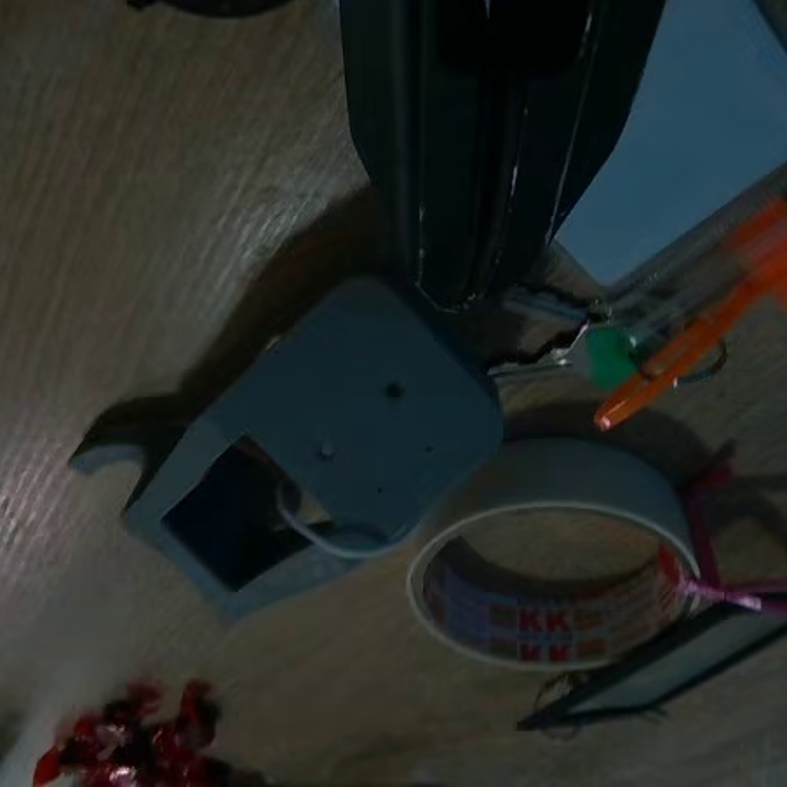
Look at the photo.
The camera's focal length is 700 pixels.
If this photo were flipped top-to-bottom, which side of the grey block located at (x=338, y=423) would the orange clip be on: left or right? right
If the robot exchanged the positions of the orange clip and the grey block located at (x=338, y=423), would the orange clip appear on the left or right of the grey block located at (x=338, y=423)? left
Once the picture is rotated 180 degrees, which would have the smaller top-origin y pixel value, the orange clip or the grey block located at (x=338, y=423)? the grey block
